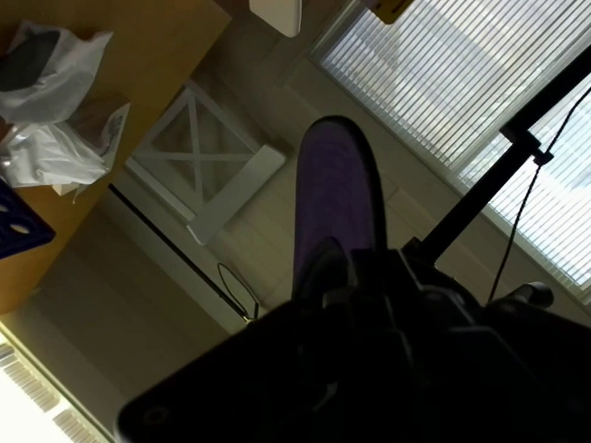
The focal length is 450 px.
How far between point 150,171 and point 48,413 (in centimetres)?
92.2

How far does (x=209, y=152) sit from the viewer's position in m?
1.66

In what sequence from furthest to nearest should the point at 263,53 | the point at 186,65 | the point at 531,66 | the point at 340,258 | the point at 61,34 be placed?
the point at 263,53
the point at 531,66
the point at 186,65
the point at 61,34
the point at 340,258

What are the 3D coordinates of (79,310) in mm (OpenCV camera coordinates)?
(-650, 268, 1361)

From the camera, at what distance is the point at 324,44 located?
5.175ft

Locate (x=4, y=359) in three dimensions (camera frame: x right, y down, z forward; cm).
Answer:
(-69.4, 32.9, 107.5)

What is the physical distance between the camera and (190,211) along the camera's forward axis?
1.69m

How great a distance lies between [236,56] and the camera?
5.358 feet

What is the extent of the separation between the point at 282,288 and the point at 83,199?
0.93 metres

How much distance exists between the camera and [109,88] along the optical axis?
768 mm

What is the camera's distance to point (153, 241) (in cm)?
181.2

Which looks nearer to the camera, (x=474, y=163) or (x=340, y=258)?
(x=340, y=258)

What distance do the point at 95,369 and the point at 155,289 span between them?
50.6cm

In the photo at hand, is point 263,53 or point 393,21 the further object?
point 263,53

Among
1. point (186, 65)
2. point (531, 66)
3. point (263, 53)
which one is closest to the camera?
point (186, 65)

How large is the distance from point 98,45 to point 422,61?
1.17 metres

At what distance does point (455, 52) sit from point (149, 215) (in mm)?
1270

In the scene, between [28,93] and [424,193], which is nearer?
[28,93]

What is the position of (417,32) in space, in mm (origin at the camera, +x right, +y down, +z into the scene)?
(409, -637, 1524)

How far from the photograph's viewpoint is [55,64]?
62.1cm

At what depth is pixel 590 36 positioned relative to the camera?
4.615 feet

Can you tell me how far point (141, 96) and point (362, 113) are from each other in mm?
897

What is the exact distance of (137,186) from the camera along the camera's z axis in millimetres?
1793
